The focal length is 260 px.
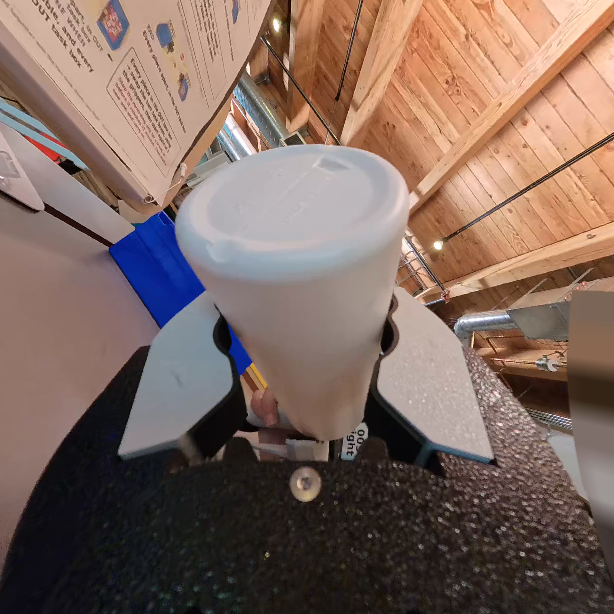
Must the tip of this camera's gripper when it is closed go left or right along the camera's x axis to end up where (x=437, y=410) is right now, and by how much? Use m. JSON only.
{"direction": "right", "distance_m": 0.034}

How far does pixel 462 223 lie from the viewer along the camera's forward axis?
3.096 meters

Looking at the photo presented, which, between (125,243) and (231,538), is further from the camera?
(125,243)

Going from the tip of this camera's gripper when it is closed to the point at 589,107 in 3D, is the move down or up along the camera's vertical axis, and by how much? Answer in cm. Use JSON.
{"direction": "up", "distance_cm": 134.4}

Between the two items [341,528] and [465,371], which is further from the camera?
[465,371]

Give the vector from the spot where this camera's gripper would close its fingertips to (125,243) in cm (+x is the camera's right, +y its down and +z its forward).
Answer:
(-28.1, -8.8, 25.6)

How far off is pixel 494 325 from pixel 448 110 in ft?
7.039

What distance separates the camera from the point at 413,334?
0.091 metres

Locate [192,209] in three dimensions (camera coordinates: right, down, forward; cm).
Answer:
(-3.4, -2.9, 7.8)

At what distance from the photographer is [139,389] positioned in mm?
71

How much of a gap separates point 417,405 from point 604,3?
7.893ft

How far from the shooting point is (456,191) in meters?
2.918

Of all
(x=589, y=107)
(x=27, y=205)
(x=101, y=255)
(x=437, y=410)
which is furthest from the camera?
(x=589, y=107)

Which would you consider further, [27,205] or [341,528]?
[27,205]

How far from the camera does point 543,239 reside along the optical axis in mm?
2458

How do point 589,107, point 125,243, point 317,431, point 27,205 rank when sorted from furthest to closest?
point 589,107, point 125,243, point 27,205, point 317,431

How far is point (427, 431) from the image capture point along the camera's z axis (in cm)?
6.2

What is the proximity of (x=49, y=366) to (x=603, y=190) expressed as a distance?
309.6 centimetres

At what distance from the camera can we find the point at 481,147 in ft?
8.026

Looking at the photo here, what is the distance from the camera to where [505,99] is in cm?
179.9

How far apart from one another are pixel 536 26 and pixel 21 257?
299.4 cm

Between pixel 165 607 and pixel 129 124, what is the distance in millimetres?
340

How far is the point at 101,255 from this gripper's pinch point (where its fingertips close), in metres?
0.371

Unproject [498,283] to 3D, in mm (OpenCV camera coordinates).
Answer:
(2007, -246, 2697)

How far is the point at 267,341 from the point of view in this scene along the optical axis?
0.087 meters

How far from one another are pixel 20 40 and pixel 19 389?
20.1 cm

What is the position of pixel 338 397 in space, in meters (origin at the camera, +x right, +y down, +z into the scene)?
(0.014, 0.041, 0.118)
